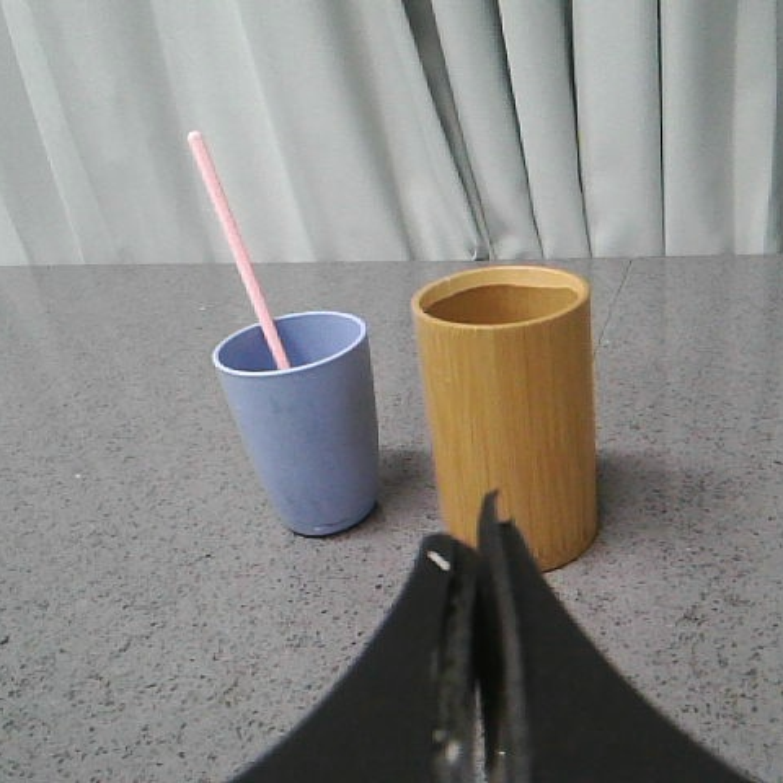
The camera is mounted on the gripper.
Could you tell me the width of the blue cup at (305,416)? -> 2.7 in.
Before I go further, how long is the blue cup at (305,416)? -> 4.8 in.
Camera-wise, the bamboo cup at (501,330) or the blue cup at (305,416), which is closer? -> The bamboo cup.
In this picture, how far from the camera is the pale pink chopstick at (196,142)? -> 17.0 in.
